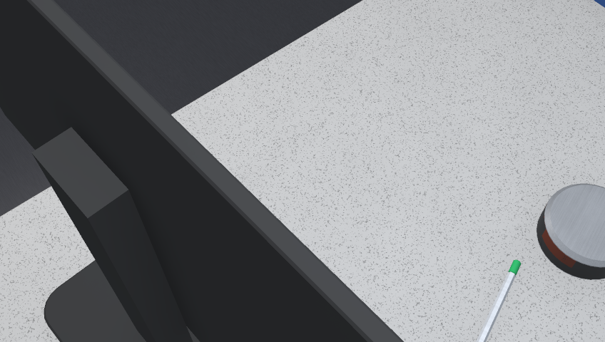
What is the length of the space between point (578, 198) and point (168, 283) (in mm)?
386

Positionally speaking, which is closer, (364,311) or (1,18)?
(364,311)

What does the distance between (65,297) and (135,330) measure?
0.238 ft

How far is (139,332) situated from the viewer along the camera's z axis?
0.595 m

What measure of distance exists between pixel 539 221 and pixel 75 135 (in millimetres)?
442

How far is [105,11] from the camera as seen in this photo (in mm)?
1880

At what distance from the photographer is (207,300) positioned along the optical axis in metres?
0.390

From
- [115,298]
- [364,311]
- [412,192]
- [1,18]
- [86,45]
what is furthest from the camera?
[412,192]

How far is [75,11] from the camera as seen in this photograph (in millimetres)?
1882

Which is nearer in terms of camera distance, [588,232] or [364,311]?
[364,311]

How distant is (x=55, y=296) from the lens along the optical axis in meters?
0.623

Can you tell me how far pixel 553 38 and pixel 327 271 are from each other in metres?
0.664

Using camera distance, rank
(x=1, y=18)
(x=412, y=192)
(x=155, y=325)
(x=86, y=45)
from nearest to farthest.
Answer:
(x=86, y=45), (x=1, y=18), (x=155, y=325), (x=412, y=192)

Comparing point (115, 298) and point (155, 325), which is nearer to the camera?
point (155, 325)

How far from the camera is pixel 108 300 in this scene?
620 millimetres

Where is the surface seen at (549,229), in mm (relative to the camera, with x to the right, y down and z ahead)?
(220, 52, 627)

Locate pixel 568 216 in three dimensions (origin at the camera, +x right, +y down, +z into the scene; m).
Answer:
(0.238, 0.041, 0.631)

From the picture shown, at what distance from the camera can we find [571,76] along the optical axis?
30.11 inches

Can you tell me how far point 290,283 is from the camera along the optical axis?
237mm

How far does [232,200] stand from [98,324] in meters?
0.422

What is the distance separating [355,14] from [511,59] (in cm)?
18.4

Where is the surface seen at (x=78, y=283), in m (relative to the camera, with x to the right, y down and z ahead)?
(-0.199, 0.101, 0.629)

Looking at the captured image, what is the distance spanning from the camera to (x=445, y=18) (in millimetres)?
814
